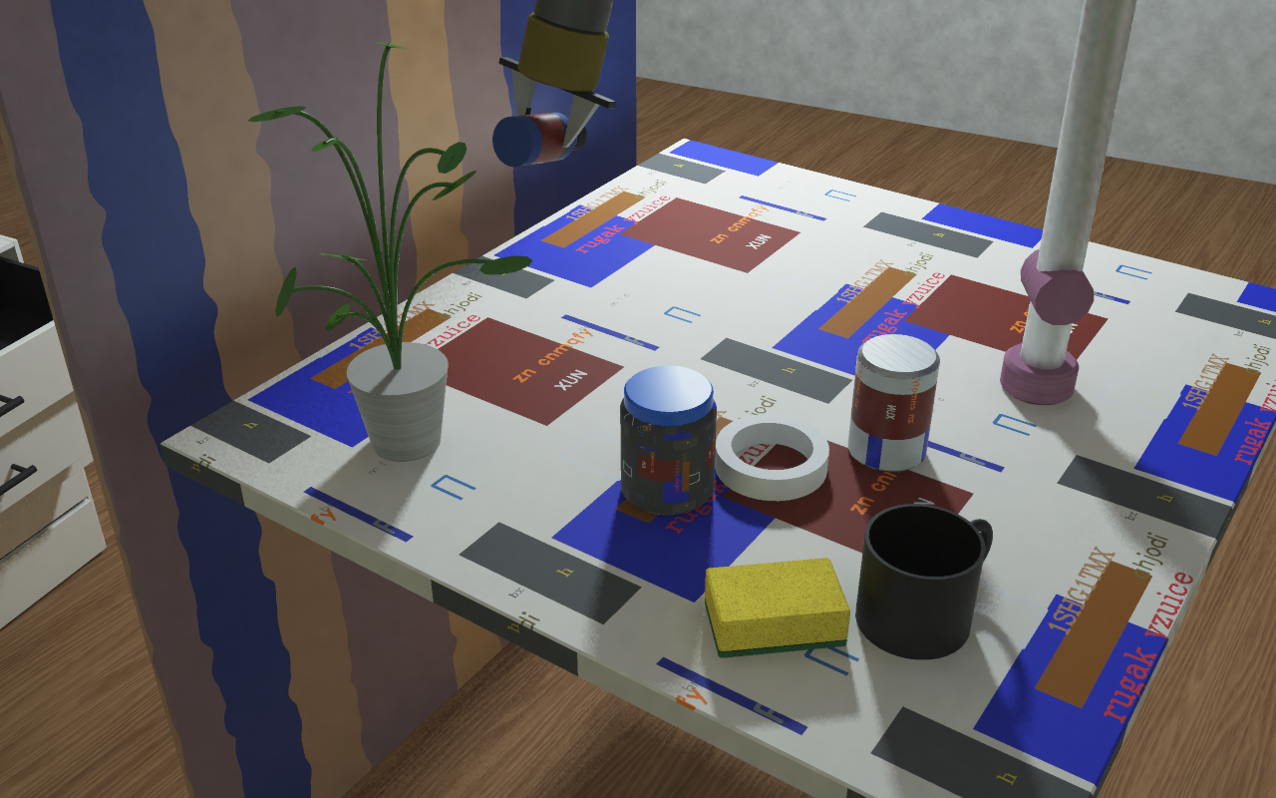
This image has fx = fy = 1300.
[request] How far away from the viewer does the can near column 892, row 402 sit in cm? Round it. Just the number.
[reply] 116
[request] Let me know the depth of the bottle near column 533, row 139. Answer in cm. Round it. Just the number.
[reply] 114
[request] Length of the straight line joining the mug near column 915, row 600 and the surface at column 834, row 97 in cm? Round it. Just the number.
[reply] 333
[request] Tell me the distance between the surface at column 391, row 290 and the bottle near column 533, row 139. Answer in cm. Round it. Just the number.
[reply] 18
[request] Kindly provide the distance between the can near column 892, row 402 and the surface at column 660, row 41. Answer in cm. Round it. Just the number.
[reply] 332
